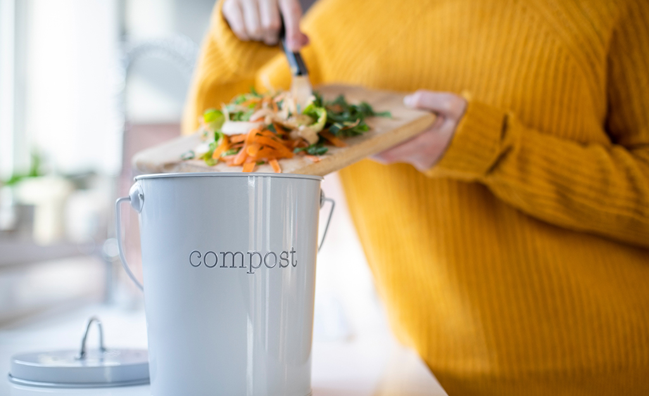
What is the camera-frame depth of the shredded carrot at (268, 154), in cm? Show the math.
Opposite edges: (254, 156), (283, 156)
Actual size parallel to the image plane ≈ 3.0 cm
Size in the image = 283 - 254 = 29 px
Focal length ≈ 500 px
Depth = focal length · actual size / size in the image = 500 · 3.0 / 29 = 51.7 cm
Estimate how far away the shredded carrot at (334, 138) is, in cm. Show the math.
Opposite edges: (320, 131), (343, 146)
Actual size parallel to the image plane ≈ 3.1 cm
Size in the image = √((343 - 320)² + (146 - 131)²) = 27 px
Depth = focal length · actual size / size in the image = 500 · 3.1 / 27 = 57.4 cm
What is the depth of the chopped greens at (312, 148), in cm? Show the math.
Opposite edges: (293, 150), (328, 148)
Actual size parallel to the image plane ≈ 3.7 cm
Size in the image = √((328 - 293)² + (150 - 148)²) = 35 px
Depth = focal length · actual size / size in the image = 500 · 3.7 / 35 = 52.9 cm
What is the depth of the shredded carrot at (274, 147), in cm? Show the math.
Opposite edges: (254, 138), (293, 155)
Actual size parallel to the image plane ≈ 4.4 cm
Size in the image = √((293 - 254)² + (155 - 138)²) = 43 px
Depth = focal length · actual size / size in the image = 500 · 4.4 / 43 = 51.2 cm
